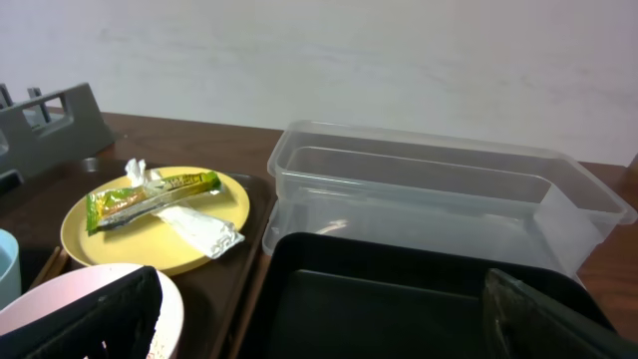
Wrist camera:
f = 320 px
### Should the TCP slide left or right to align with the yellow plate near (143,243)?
left

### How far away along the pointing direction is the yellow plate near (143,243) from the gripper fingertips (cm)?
around 19.8 cm

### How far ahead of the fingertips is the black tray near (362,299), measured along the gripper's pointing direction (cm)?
around 15.3 cm

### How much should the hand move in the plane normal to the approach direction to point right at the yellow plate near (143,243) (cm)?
left by 17.8 cm and down by 12.6 cm

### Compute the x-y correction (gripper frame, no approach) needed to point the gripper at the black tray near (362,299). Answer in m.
right by 0.042 m and down by 0.155 m

